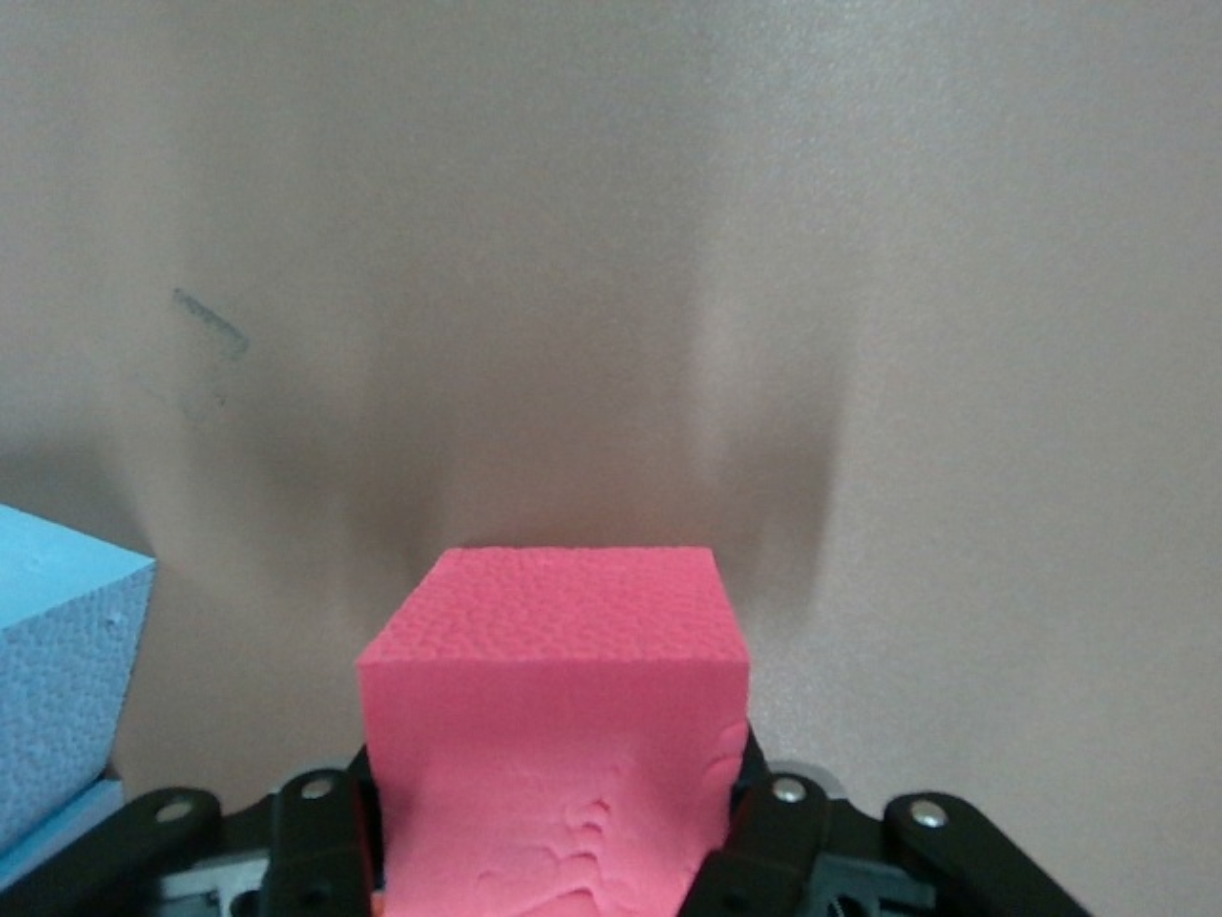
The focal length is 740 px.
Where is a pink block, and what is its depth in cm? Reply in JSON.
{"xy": [554, 692], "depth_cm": 10.9}
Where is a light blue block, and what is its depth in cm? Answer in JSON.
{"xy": [73, 591], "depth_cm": 15.3}
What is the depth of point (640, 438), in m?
0.17
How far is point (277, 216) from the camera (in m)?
0.16
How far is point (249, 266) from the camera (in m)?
0.16
